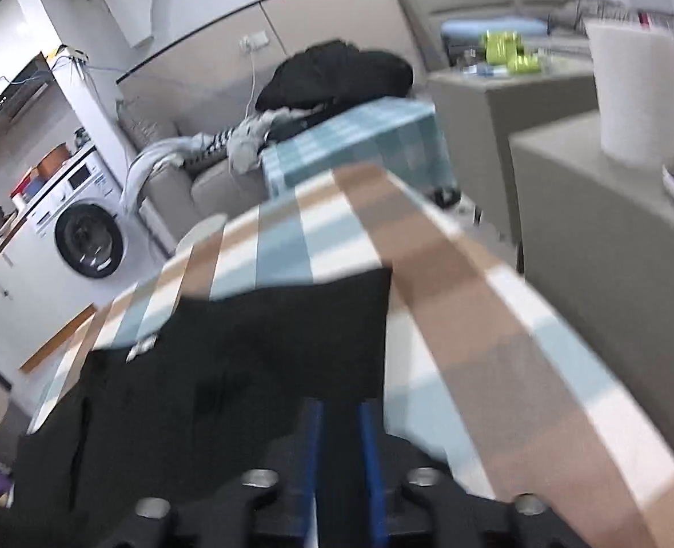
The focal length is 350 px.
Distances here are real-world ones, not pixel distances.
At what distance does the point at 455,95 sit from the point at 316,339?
26.91 inches

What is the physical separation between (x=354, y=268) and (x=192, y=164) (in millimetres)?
1635

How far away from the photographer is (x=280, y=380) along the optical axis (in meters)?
0.236

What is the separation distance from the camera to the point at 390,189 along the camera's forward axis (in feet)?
1.382

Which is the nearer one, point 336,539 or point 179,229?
point 336,539

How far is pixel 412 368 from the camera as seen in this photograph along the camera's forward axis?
0.691 ft

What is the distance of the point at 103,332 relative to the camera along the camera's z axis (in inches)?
19.33

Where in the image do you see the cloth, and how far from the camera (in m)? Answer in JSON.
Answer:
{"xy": [482, 342], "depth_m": 0.203}

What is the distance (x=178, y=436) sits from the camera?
0.227 meters

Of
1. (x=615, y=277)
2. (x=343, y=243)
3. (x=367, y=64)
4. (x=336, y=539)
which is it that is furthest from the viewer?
(x=367, y=64)

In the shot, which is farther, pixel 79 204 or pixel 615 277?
pixel 79 204

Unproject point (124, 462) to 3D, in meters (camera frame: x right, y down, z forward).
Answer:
(-0.182, 0.152, 0.224)

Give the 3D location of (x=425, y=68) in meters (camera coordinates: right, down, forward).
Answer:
(0.634, -1.531, 2.205)

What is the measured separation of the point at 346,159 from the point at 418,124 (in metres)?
0.248

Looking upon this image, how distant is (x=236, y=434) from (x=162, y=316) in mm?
275

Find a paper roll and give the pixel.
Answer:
[633, 95]

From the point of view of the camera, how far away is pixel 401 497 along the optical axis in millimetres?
69

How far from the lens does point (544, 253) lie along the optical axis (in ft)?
1.075

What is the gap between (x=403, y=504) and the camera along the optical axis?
67mm
